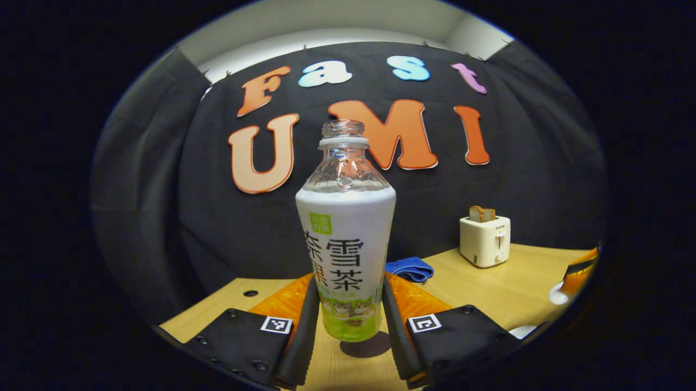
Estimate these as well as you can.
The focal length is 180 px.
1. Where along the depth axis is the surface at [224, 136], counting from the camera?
approximately 483 millimetres
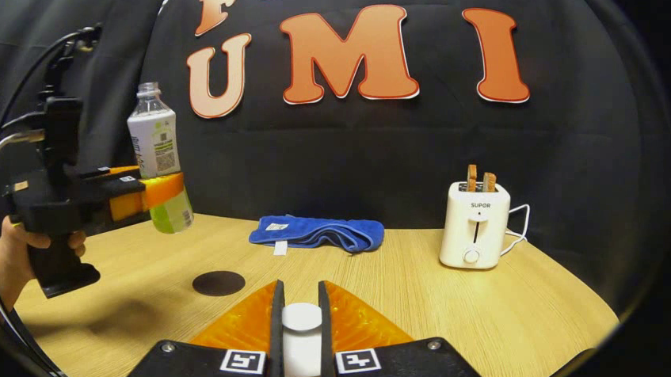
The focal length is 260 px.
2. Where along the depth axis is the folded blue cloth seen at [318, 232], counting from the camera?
approximately 549 millimetres
